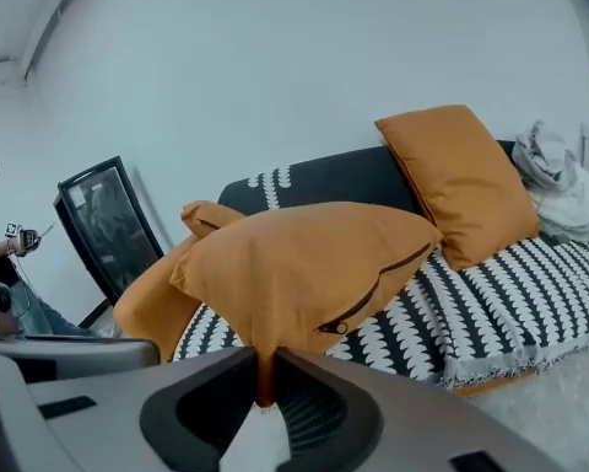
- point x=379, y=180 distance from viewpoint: 64.1 centimetres.
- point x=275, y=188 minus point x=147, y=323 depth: 39.3 centimetres.
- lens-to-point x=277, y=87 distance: 63.2 centimetres.
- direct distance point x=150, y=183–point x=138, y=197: 16.4 centimetres.
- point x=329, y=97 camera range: 63.0 centimetres.
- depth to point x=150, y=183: 87.4 centimetres.
